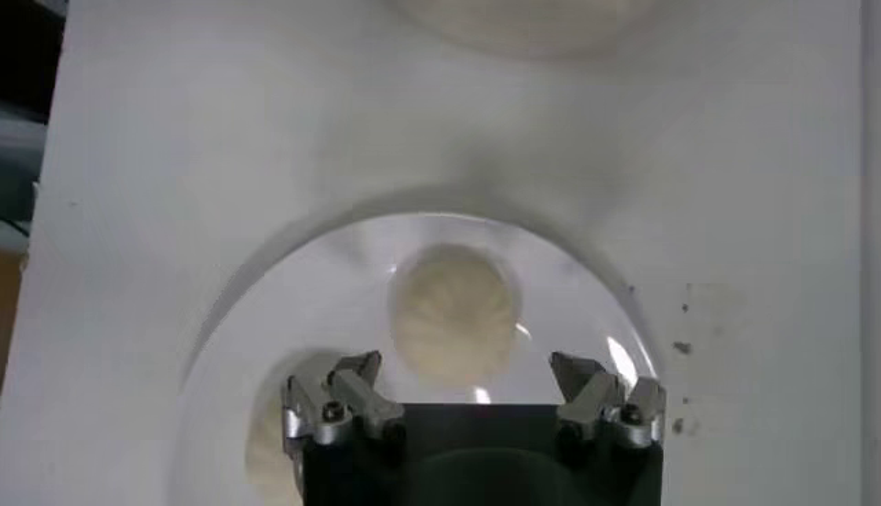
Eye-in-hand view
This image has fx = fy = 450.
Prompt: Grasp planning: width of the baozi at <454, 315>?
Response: It measures about 8.5 centimetres.

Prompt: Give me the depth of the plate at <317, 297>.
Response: Looks like 29.1 centimetres.

